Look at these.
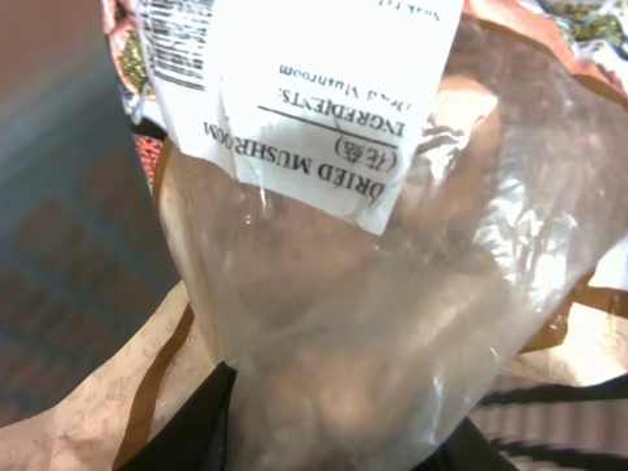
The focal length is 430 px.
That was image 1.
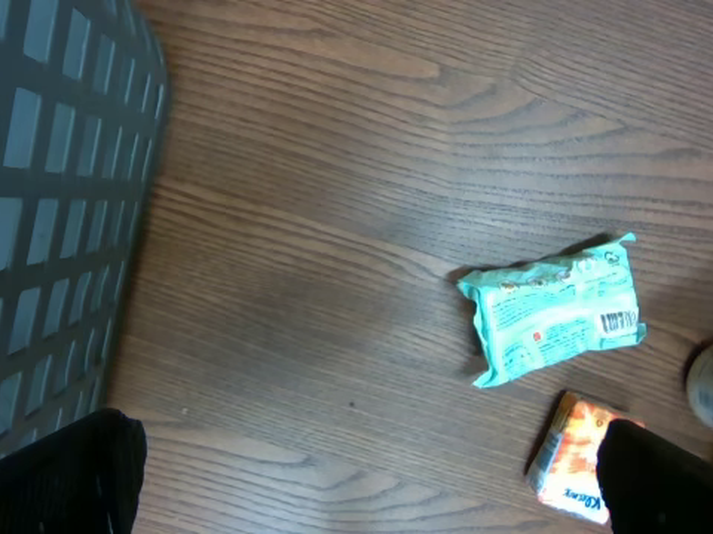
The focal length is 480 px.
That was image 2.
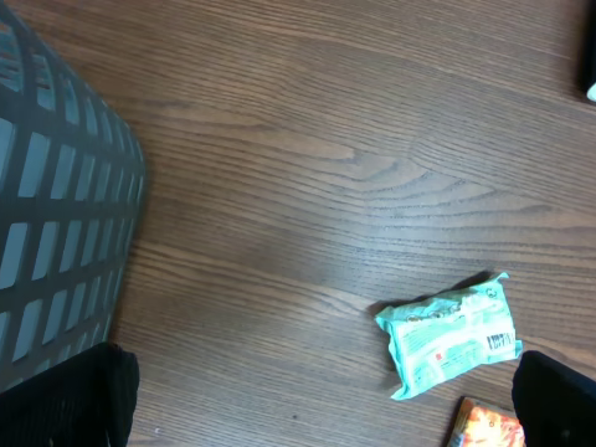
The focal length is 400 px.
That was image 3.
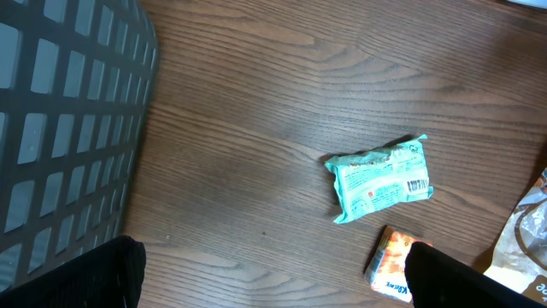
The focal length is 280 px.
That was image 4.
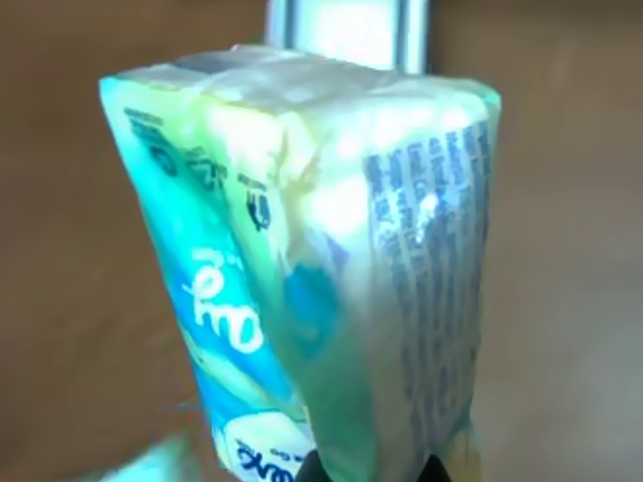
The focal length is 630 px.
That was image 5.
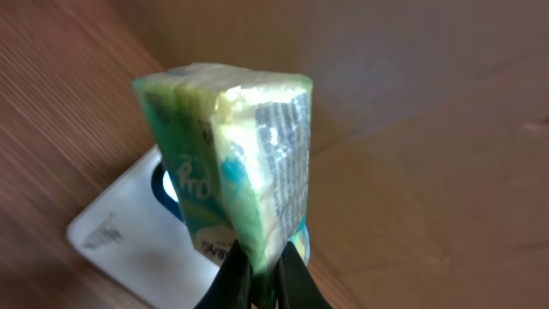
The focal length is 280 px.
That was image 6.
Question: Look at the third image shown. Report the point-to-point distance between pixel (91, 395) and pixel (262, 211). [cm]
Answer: approx 27.0 cm

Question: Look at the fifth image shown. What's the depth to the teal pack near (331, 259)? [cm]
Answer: The depth is 6.7 cm.

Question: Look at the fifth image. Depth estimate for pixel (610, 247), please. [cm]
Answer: Somewhere near 34.5 cm.

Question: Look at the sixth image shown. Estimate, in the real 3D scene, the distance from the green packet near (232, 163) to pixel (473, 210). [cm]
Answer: Approximately 24.6 cm.

